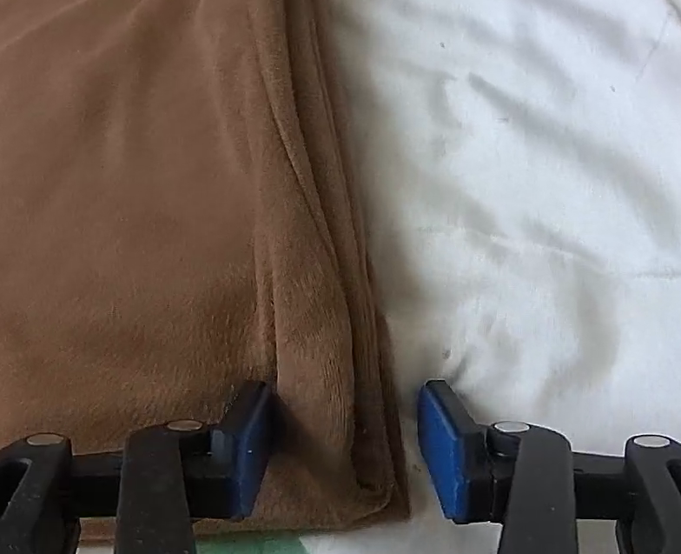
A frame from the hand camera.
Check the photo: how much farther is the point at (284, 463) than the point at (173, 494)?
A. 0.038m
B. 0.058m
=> B. 0.058m
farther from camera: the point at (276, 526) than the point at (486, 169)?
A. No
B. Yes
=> A. No
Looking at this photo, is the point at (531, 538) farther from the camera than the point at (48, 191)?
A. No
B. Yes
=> A. No
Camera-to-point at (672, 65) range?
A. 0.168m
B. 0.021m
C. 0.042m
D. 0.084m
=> A. 0.168m
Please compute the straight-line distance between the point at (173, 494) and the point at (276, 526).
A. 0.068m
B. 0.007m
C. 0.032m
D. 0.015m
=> A. 0.068m
